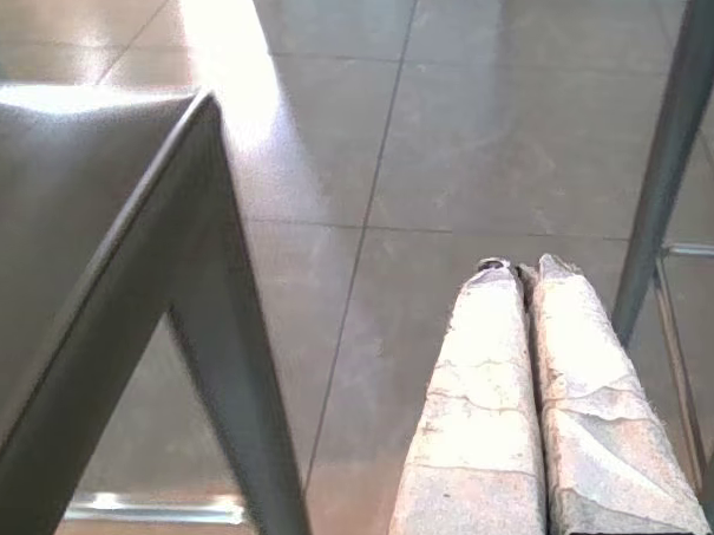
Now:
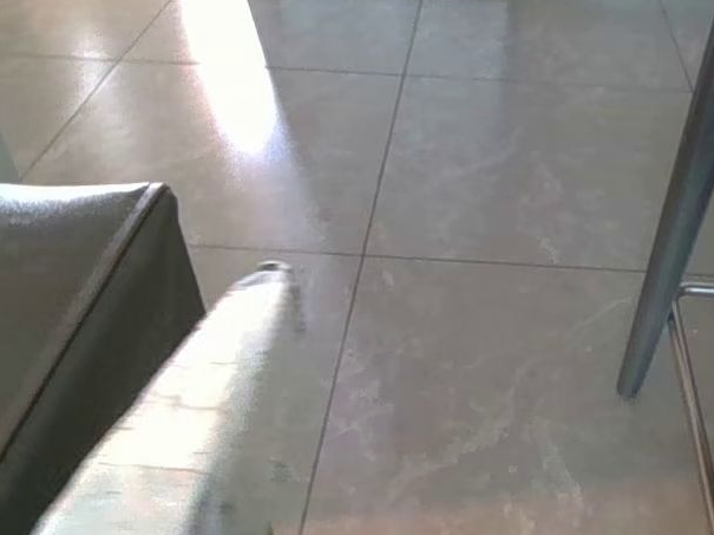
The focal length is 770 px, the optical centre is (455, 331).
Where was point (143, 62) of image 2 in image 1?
[149, 50]
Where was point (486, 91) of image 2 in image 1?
[481, 76]
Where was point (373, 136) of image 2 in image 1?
[373, 118]
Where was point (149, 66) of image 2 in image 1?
[155, 54]
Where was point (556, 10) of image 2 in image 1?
out of view
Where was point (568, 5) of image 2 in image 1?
out of view
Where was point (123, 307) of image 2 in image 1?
[182, 184]
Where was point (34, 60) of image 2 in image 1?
[44, 48]
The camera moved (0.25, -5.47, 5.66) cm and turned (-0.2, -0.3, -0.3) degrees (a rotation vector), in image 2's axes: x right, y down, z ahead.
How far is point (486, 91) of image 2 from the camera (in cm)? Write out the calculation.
Match in image 1: (481, 76)
Lens distortion: small
Corrected for the turn = (481, 76) rotated by (0.2, 0.3, 0.3) degrees = (486, 73)
Shift in y = 73 − 91 = -18 px
Pixels from centre = 73 − 331 = -258 px
Depth = (focal length × move down − pixels from centre × move ahead) ÷ shift = (770 × (-5.47) − (-258) × 5.66) ÷ (-18) = (-4211.9 − (-1460.28)) ÷ (-18) = -2751.62 ÷ (-18) = 152.9 cm
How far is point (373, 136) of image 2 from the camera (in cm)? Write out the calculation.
Match in image 1: (373, 118)
Lens distortion: small
Corrected for the turn = (373, 118) rotated by (0.2, 0.3, 0.3) degrees = (378, 115)
Shift in y = 115 − 136 = -21 px
Pixels from centre = 115 − 331 = -216 px
Depth = (focal length × move down − pixels from centre × move ahead) ÷ shift = (770 × (-5.47) − (-216) × 5.66) ÷ (-21) = (-4211.9 − (-1222.56)) ÷ (-21) = -2989.34 ÷ (-21) = 142.3 cm
